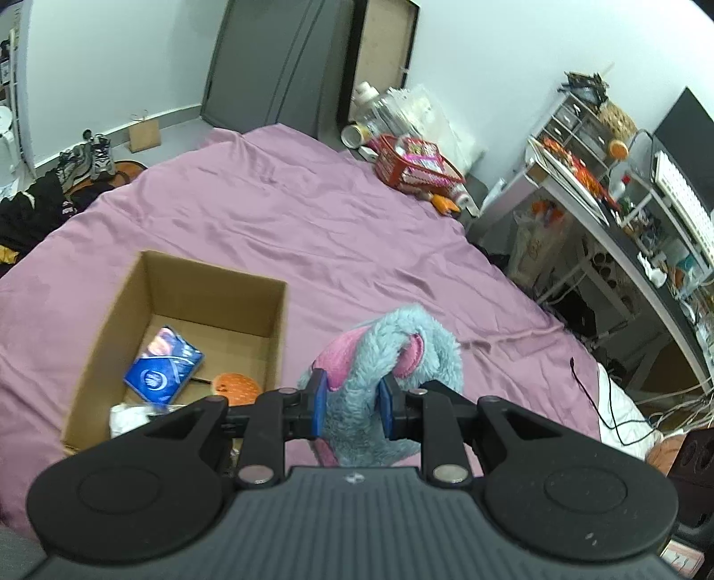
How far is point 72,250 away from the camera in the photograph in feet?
1.044

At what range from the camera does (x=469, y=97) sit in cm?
88.1

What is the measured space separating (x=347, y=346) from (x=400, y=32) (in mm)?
1066

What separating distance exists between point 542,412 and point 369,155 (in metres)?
0.687

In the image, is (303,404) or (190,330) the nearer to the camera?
(303,404)

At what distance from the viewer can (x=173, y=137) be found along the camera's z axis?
125.0cm

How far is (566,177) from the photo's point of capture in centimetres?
55.4

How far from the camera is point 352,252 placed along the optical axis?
504mm

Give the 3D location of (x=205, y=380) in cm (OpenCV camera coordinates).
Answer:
(-15.0, 8.4, 30.7)

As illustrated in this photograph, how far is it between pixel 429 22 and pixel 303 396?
1.162 metres

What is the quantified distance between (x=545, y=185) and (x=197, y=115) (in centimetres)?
161.4

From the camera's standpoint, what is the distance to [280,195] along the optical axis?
0.517 metres

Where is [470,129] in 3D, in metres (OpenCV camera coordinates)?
(0.381, -0.549, 0.943)

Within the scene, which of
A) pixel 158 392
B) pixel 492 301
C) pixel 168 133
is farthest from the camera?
pixel 168 133

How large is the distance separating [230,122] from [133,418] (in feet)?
5.067

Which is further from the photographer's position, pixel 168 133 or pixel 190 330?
pixel 168 133

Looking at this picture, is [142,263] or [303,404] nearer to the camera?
[303,404]

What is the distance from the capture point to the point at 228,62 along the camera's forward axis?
118.5cm

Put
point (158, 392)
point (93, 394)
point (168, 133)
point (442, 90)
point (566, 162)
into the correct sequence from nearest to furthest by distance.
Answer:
point (93, 394), point (158, 392), point (566, 162), point (442, 90), point (168, 133)

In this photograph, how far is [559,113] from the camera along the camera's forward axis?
65.1 centimetres

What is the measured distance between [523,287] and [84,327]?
1058mm

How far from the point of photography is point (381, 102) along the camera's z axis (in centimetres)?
75.2

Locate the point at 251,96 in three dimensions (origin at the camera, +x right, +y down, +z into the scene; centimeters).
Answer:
(-46.0, -90.0, 124.6)
